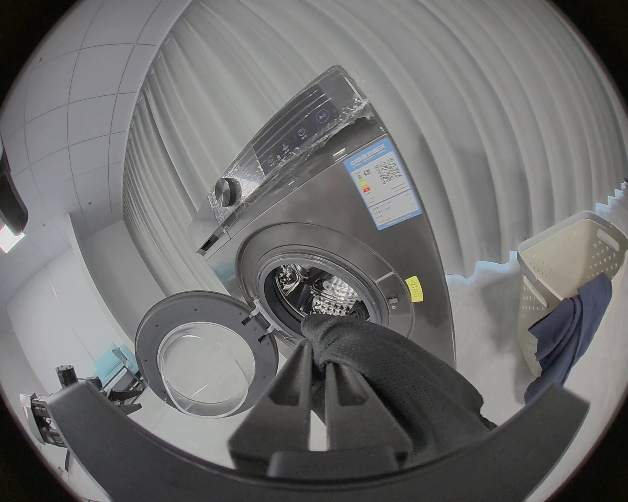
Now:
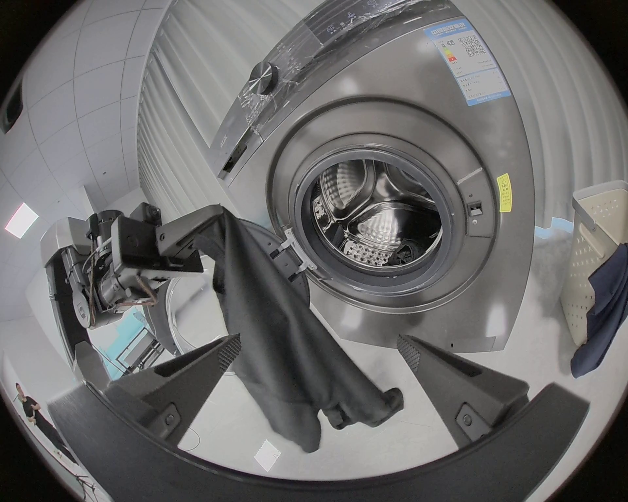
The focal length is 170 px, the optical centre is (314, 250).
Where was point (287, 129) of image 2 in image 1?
[247, 234]
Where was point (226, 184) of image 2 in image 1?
[205, 258]
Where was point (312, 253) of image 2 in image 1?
[276, 319]
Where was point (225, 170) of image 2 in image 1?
[203, 248]
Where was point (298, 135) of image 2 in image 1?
[255, 239]
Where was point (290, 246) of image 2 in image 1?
[259, 313]
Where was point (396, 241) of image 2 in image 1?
[357, 296]
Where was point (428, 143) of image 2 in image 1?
[349, 256]
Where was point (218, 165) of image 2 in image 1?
[198, 243]
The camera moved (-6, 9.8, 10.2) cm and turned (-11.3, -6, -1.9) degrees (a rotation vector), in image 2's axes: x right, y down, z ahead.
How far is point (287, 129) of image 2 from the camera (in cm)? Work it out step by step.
Same point in image 1: (247, 234)
Lens distortion: too large to triangulate
Depth ≈ 24.8 cm
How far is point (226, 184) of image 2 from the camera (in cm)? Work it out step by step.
Same point in image 1: (205, 258)
Lens distortion: too large to triangulate
Depth ≈ 41.7 cm
